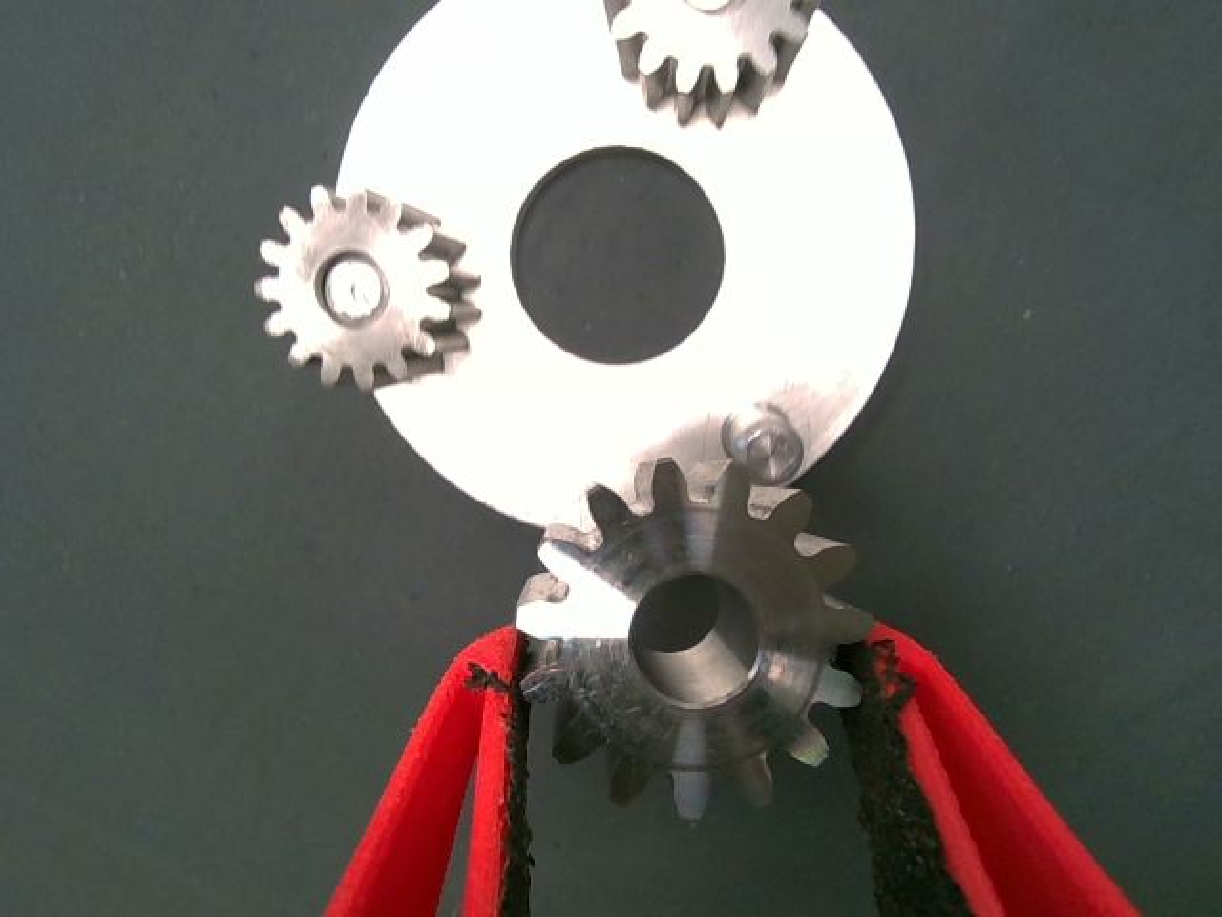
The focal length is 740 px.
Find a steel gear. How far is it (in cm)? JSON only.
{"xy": [701, 52], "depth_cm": 14.2}
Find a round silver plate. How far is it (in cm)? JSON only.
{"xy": [499, 90], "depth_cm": 17.0}
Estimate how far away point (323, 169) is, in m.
0.183
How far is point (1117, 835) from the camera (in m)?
0.204
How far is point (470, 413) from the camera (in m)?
0.186
